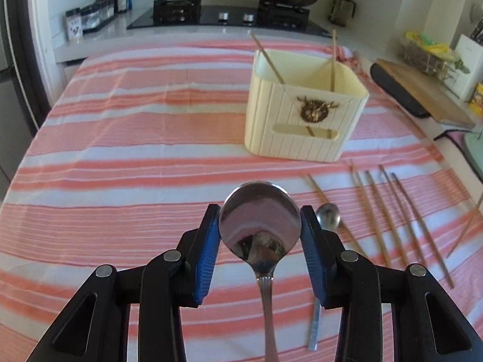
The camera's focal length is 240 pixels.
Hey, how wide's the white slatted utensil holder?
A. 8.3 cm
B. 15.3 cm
B
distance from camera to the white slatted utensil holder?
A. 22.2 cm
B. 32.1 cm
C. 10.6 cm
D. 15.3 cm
B
